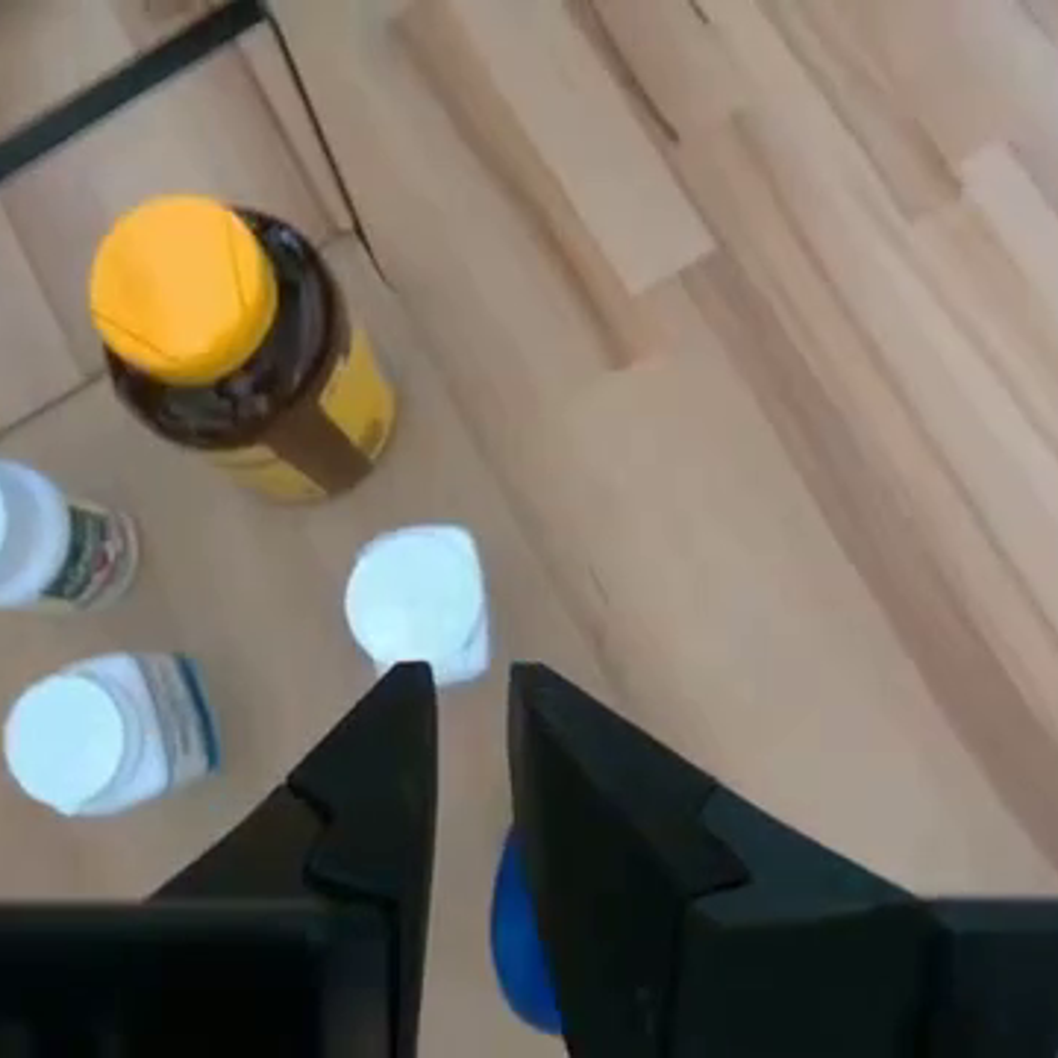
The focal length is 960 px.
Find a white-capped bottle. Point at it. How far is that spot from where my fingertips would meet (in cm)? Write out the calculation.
Where the fingertips would meet: at (484, 697), depth ≈ 10.9 cm
White-capped bottle: at (418, 601), depth ≈ 27.7 cm
Forward = object depth - fingertip depth = 27.7 - 10.9 = 16.8 cm
Right of the fingertips ≈ -0.3 cm
Down from the fingertips ≈ 0.1 cm
Straight-line distance = √(forward² + right² + down²) = √(16.8² + (-0.3)² + 0.1²) = 16.8 cm
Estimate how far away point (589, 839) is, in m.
0.08
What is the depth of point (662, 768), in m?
0.08
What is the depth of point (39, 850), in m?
0.42
